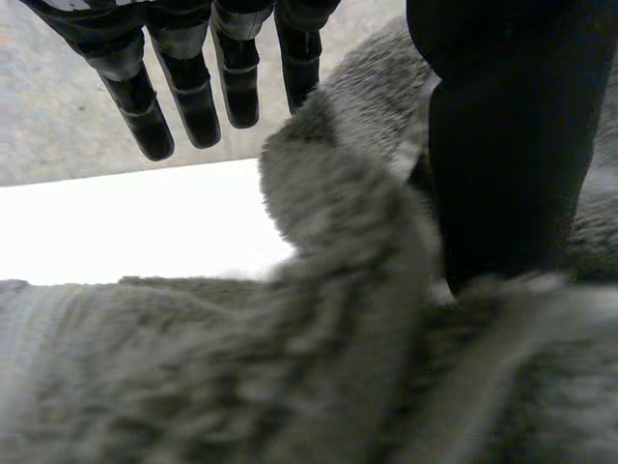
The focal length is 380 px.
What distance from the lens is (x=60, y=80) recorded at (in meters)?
0.520

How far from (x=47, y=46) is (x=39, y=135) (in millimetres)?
120

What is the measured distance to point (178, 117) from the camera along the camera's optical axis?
22.83 inches

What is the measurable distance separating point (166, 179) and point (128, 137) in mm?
96

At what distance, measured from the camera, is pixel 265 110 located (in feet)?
2.048

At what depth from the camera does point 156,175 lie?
56.2 centimetres

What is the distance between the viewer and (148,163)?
0.587 meters

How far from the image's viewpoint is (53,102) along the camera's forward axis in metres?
0.525

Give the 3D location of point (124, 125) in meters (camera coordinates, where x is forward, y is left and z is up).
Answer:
(0.563, 0.278, 0.165)

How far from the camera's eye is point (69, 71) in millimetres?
519

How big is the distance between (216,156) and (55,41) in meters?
0.258

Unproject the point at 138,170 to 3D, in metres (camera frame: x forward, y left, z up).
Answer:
(0.588, 0.267, 0.101)

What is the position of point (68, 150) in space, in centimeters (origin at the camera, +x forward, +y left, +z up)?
(55.0, 35.4, 12.4)

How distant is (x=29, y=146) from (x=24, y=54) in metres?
0.120

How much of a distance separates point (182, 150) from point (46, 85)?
0.633 feet

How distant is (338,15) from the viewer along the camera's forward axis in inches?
24.05

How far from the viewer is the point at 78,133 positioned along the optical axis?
1.796ft
